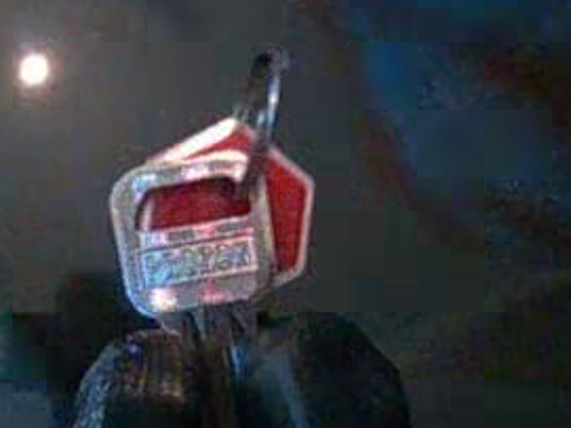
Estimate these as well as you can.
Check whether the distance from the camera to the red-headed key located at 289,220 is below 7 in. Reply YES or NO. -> YES.
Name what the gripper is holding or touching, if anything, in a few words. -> keys on a metal ring
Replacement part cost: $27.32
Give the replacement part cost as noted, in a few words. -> $27.32
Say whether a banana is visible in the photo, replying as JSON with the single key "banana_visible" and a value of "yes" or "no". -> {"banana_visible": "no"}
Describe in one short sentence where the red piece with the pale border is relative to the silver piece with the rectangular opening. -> The red piece is behind the silver piece.
